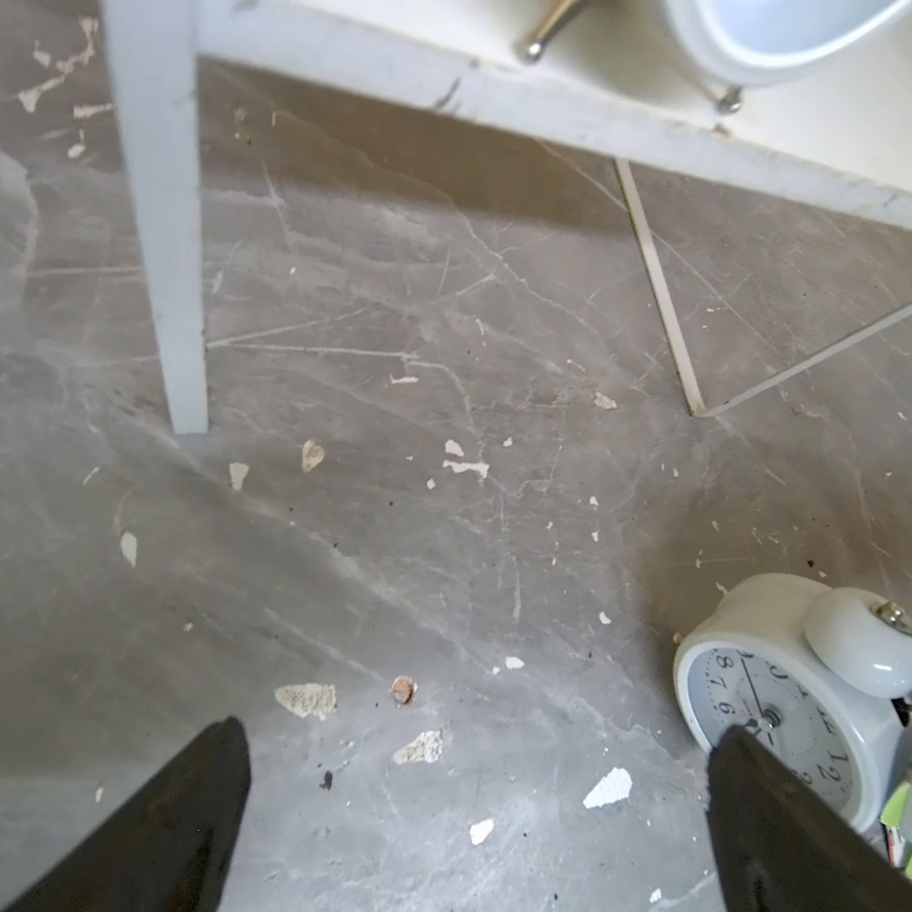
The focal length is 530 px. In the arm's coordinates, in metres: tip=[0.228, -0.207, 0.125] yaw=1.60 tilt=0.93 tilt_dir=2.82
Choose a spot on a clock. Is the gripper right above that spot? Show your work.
Clock: pixel (753, 677)
Going straight down, the gripper lands at: (334, 716)
Gap right in the picture ≈ 0.159 m
Gap up in the picture ≈ 0.011 m
Picture right, in the arm's axes = (cos(yaw), sin(yaw)) = (cos(1.60), sin(1.60)) = (-0.029, 1.000)
Picture up, in the arm's axes = (-sin(yaw), cos(yaw)) = (-1.000, -0.029)
Move = gap right × picture right + gap up × picture up = 0.159 × (-0.029, 1.000) + 0.011 × (-1.000, -0.029) = (-0.016, 0.159) m
Target = tip + move = (0.228, -0.207) + (-0.016, 0.159) = (0.212, -0.048) m
Length of the move = √((-0.016)² + 0.159²) = 0.160 m
Lined up (within 0.02 m)? 0.160 ≥ 0.02, so no
